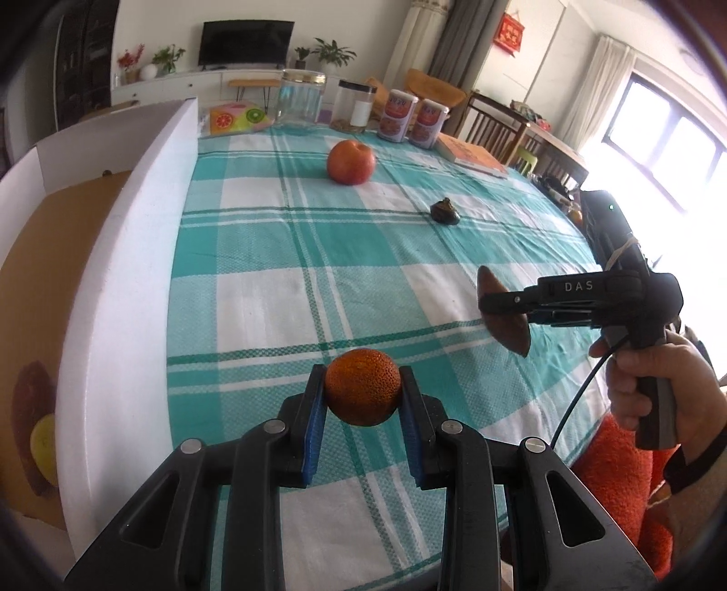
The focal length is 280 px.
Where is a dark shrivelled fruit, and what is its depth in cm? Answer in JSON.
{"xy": [444, 212], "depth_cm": 34.9}
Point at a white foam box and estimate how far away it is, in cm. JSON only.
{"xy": [127, 255], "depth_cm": 10.6}
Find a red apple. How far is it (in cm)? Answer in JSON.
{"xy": [351, 162], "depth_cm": 33.8}
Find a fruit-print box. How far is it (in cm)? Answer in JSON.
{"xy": [236, 117], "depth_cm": 39.5}
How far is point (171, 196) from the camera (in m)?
0.20
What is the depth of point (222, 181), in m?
0.31
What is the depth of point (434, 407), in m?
0.09
